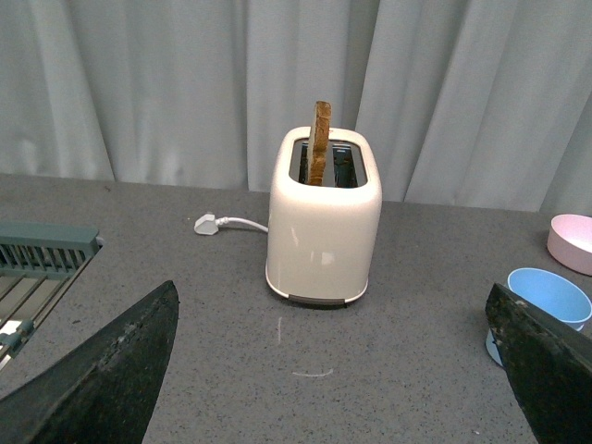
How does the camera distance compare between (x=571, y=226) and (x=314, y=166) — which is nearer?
(x=314, y=166)

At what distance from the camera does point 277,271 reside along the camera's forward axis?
45.8cm

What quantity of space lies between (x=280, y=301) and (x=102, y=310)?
225mm

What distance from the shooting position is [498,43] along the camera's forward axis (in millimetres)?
548

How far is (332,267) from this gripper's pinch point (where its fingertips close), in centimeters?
33.8

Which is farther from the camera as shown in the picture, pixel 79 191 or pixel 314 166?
pixel 79 191

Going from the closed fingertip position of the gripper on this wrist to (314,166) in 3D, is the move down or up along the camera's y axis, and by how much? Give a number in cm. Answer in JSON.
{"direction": "up", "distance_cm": 8.4}

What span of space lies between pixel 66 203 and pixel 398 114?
0.616m

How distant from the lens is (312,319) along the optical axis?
1.518 feet

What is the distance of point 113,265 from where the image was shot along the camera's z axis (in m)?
0.534

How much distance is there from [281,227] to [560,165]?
0.577m

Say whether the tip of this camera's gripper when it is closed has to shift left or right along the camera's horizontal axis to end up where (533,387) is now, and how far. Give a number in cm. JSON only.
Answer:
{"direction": "right", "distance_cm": 4.3}

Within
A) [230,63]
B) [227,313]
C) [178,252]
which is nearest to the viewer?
[227,313]

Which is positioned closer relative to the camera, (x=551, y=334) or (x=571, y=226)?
(x=551, y=334)

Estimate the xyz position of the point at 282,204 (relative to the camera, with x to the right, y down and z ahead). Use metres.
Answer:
(-0.014, -0.025, 0.406)

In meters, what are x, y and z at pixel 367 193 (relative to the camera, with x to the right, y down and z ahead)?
(0.079, -0.037, 0.404)

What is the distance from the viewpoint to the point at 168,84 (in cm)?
64.1

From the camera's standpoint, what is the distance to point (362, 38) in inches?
22.92

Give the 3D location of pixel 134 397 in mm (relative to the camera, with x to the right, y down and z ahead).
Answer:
(-34, 36, 78)

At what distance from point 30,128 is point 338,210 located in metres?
0.656

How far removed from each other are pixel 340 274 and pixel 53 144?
63.9 centimetres

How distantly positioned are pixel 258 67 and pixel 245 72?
0.031 meters

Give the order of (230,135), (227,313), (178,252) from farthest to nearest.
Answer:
1. (230,135)
2. (178,252)
3. (227,313)

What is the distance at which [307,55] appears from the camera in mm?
590

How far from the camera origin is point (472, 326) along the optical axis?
18.39 inches

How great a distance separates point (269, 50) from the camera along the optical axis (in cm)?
58.9

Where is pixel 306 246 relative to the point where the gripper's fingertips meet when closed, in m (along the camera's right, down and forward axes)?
(0.002, 0.003, 0.320)
